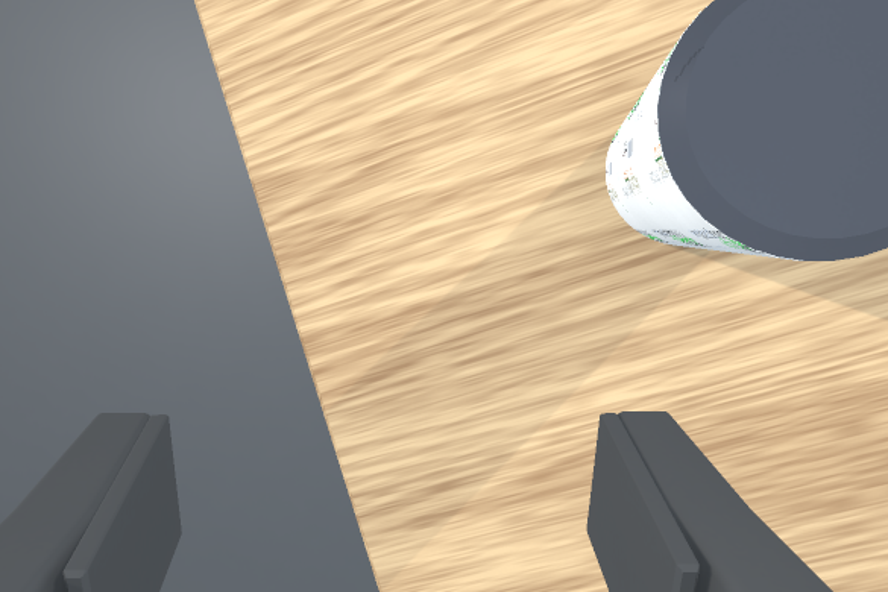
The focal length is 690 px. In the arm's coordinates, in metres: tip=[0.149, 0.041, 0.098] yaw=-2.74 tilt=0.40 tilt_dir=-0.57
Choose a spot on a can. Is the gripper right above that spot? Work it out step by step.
Can: pixel (770, 120)
Spot straight below the gripper: (492, 316)
Offset right in the image ≈ 0.059 m
Offset up in the image ≈ 0.052 m
Image right, in the arm's axes = (cos(yaw), sin(yaw)) = (cos(-2.74), sin(-2.74)) = (-0.920, -0.391)
Image up, in the arm's axes = (-sin(yaw), cos(yaw)) = (0.391, -0.920)
Move = offset right × image right + offset up × image up = 0.059 × (-0.920, -0.391) + 0.052 × (0.391, -0.920) = (-0.034, -0.071) m
Goal = tip + move = (0.149, 0.041) + (-0.034, -0.071) = (0.115, -0.030) m
Length of the move = √((-0.034)² + (-0.071)²) = 0.079 m
Lined up (within 0.02 m)? 0.079 ≥ 0.02, so no
